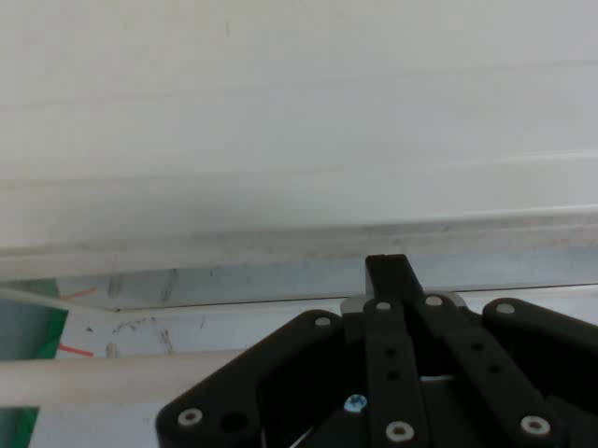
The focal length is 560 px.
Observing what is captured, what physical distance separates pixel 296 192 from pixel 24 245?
103 mm

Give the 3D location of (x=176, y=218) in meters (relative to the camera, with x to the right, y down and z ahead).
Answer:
(-0.046, -0.002, 0.211)

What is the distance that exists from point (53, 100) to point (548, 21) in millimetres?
193

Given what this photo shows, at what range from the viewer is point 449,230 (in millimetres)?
213

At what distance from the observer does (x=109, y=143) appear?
21.9cm

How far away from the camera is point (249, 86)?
0.220 m

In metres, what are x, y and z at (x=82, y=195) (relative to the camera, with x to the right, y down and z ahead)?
(-0.082, -0.010, 0.215)

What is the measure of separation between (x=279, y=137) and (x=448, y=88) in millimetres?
67

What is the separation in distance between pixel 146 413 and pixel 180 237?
1.161ft

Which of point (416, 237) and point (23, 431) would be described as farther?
point (23, 431)

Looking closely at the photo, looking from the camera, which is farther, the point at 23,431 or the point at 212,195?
the point at 23,431

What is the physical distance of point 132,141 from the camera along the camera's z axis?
0.219 meters

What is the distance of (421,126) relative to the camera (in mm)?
214

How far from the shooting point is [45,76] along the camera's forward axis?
221 millimetres

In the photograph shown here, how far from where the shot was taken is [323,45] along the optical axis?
21.9 cm

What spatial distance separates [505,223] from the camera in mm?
210

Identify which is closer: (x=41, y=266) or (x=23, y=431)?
(x=41, y=266)

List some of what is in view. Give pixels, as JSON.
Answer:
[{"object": "cream handle bar", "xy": [103, 378]}]
